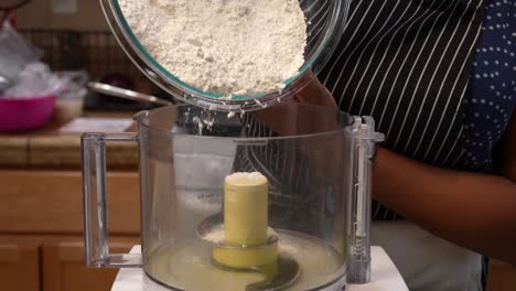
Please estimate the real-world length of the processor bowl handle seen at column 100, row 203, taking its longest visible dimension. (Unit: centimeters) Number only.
11.5
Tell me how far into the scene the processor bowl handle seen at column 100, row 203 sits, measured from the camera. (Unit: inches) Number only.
34.6
